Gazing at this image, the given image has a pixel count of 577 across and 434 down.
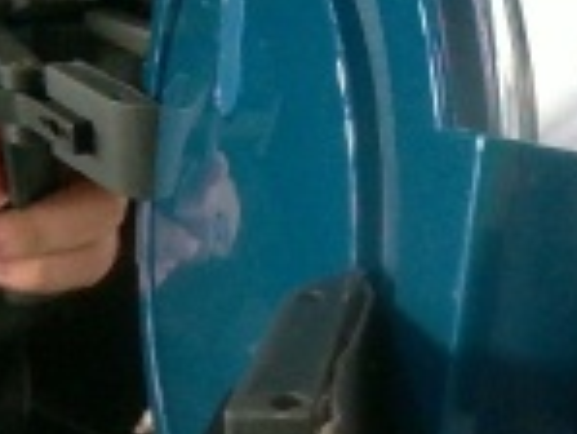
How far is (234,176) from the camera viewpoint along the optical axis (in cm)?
18.4

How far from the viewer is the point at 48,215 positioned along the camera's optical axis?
28.9cm

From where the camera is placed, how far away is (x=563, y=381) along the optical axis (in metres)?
0.09

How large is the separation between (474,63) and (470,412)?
0.126 ft

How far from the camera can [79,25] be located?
0.28 meters

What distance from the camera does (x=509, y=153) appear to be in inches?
3.29

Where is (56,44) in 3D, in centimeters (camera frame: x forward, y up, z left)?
(27.7, 5.1, 6.8)

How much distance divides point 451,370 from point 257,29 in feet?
0.33

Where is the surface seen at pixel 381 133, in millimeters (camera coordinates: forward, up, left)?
(107, 10, -12)

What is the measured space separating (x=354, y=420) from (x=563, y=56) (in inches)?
6.91

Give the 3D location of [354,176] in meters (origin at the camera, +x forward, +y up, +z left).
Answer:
(0.111, 0.005, -0.009)

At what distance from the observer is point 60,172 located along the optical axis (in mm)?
291

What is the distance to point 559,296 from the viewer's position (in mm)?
86

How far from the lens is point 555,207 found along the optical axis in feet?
0.28

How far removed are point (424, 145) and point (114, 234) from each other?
0.23 metres

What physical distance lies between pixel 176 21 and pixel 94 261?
116 mm

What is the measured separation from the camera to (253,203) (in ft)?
0.57
